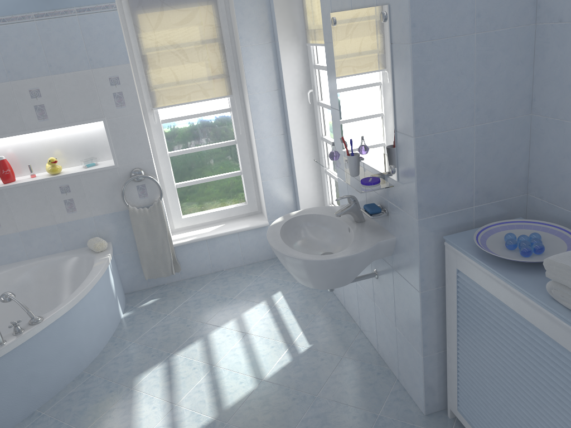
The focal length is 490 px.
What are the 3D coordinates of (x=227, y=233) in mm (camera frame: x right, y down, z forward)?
(-454, 154, 3853)

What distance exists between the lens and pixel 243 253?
399 cm

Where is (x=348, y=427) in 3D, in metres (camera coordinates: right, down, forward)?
(0.30, 1.00, 2.32)

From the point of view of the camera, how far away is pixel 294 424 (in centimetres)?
237

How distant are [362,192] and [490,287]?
61 cm

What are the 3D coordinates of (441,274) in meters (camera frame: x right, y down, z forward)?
(0.65, 0.25, 2.08)

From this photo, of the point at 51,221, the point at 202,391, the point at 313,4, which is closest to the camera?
the point at 202,391

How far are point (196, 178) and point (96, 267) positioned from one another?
3.43 feet

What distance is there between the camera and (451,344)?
2.11 m

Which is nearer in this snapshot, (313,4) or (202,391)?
(202,391)

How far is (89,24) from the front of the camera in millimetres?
3183

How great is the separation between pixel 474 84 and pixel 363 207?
28.0 inches

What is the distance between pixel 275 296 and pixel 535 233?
205 cm

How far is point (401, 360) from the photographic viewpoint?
8.04 feet

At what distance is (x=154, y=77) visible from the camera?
3.55 metres

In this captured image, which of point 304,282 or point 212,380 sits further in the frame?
point 212,380

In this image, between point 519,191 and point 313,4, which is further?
point 313,4

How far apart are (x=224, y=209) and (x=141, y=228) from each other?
70 cm

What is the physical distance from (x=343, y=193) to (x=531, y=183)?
1.02 m

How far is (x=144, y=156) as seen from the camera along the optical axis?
139 inches

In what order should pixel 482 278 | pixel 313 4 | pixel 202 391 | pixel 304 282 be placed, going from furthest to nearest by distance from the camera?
pixel 313 4 > pixel 202 391 > pixel 304 282 > pixel 482 278

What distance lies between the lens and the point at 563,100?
1.77 m

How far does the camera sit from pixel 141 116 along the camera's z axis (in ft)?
11.3
